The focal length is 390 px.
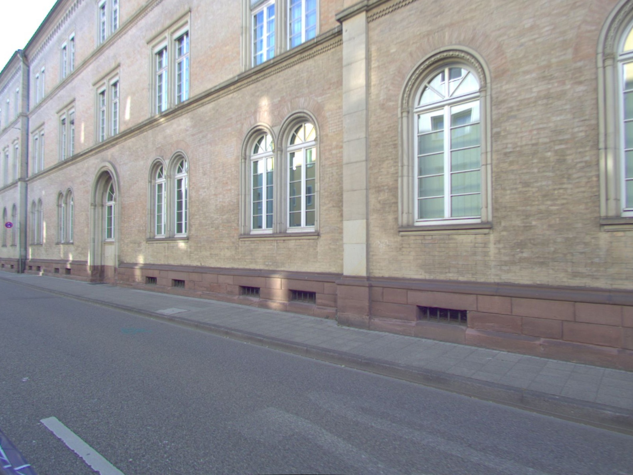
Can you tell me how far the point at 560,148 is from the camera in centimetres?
543

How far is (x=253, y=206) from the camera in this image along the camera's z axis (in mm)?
10433

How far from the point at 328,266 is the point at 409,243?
208cm

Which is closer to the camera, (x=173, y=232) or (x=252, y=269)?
(x=252, y=269)

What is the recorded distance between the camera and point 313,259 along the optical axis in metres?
8.68

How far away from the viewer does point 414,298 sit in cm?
669

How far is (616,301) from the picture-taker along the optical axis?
4.93 meters

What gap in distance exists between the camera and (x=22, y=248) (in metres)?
25.0

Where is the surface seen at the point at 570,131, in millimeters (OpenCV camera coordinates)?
(3353, -1358, 5336)

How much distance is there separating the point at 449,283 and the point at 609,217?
2.24 m

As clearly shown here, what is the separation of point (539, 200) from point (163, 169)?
1186cm

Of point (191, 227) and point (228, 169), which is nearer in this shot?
point (228, 169)

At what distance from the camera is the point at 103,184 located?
1727 cm

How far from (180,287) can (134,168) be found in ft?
17.6

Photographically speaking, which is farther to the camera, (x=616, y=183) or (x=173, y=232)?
(x=173, y=232)

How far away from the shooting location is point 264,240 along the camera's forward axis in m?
9.70

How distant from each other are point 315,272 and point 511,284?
405 centimetres

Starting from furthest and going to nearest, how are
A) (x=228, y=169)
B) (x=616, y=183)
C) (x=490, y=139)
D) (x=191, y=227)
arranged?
(x=191, y=227) → (x=228, y=169) → (x=490, y=139) → (x=616, y=183)

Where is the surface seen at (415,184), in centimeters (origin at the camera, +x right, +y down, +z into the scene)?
(173, -89, 696)

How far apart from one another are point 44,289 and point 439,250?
1624cm

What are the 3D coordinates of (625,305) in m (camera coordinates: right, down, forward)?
(3.71, 0.80, 4.88)

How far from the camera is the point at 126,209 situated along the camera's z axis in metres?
15.1

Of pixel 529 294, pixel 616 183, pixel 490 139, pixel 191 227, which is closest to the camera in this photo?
pixel 616 183
